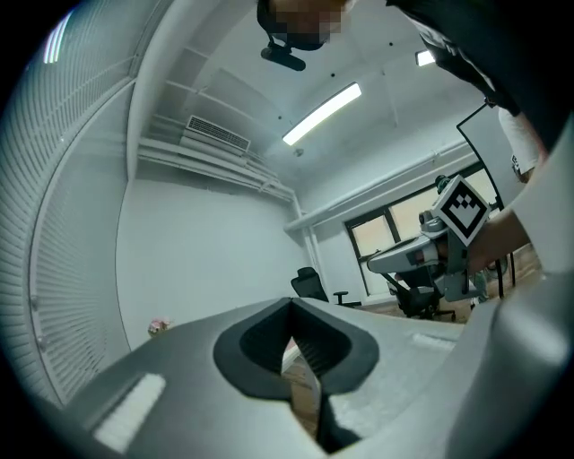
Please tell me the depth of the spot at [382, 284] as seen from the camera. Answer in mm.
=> about 2184 mm
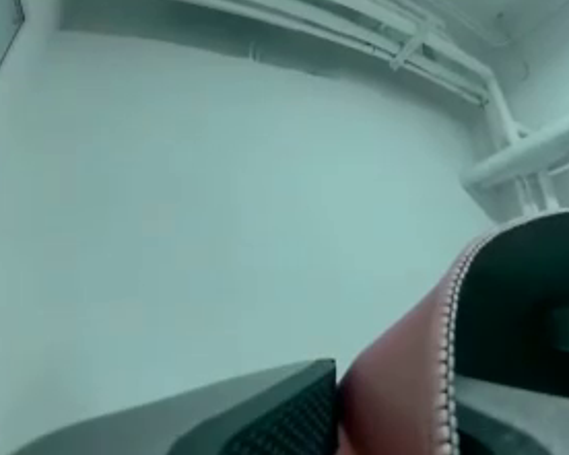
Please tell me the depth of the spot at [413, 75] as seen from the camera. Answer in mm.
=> about 2094 mm
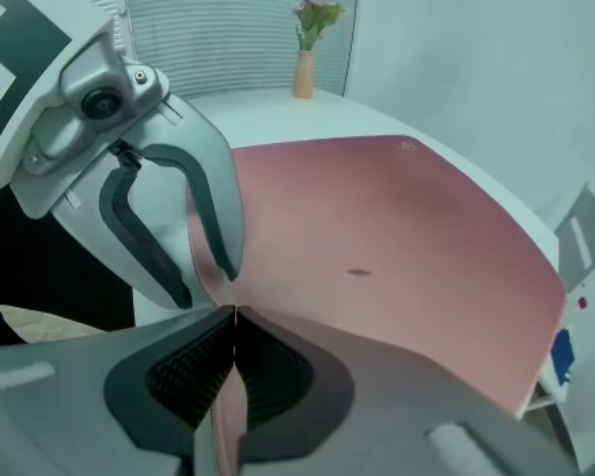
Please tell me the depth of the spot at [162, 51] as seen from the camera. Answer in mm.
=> about 428 mm
